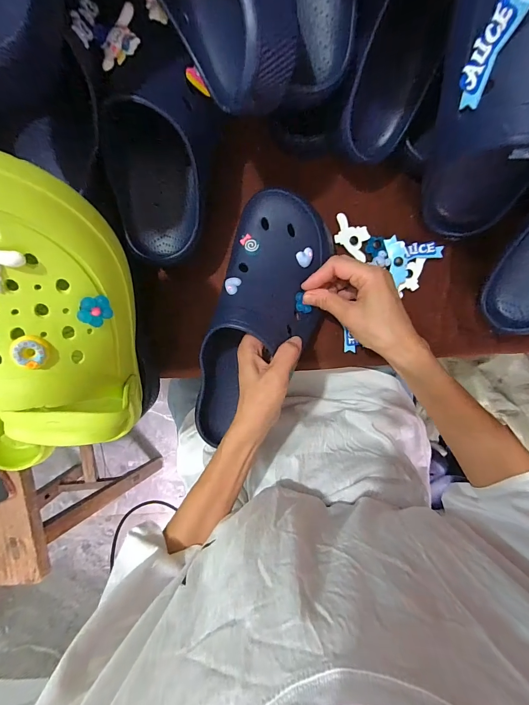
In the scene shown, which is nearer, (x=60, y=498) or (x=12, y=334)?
(x=12, y=334)

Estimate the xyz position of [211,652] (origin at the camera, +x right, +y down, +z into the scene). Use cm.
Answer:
(-3.1, 17.9, 19.8)

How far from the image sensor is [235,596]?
229 mm

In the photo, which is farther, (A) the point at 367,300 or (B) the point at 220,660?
(A) the point at 367,300

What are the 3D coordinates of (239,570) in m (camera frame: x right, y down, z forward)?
(-0.019, 0.165, 0.250)

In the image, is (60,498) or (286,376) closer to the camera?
(286,376)

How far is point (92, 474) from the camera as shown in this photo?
3.226ft

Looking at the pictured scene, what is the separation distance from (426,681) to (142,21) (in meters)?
0.50

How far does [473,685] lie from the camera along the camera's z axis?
164 millimetres

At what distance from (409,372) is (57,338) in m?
0.31

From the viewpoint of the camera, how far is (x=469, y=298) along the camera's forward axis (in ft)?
1.37

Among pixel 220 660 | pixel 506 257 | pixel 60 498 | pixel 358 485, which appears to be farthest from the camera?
pixel 60 498

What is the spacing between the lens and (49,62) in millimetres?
269

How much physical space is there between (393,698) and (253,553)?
0.13 meters

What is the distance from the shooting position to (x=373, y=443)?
0.49 metres

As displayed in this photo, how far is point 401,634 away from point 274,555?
0.10 meters

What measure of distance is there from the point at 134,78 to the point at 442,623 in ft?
1.57

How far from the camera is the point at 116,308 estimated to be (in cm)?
26.2

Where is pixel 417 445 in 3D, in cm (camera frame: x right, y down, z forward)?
(24.2, 14.7, 52.4)

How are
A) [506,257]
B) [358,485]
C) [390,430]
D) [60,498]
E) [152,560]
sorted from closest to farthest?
[152,560]
[506,257]
[358,485]
[390,430]
[60,498]

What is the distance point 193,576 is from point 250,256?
298 mm

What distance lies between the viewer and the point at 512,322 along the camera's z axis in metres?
0.39

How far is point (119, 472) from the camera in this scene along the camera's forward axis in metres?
1.15
